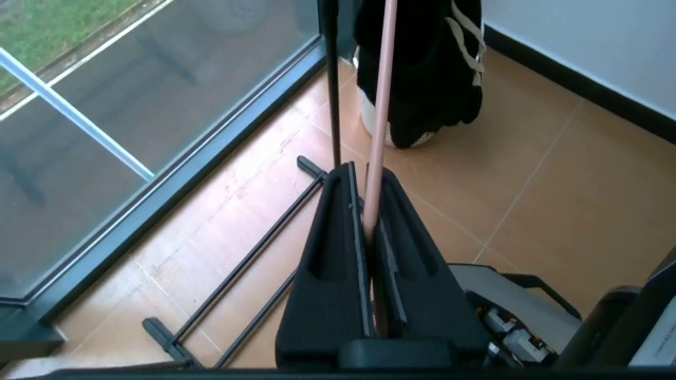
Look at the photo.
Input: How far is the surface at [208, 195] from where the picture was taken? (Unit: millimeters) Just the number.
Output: 1273
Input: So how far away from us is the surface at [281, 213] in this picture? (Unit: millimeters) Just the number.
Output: 1242
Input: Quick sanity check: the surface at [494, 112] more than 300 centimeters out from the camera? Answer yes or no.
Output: no
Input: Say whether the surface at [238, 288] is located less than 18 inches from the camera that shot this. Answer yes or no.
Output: no
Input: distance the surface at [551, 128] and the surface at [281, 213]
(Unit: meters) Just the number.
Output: 1.133
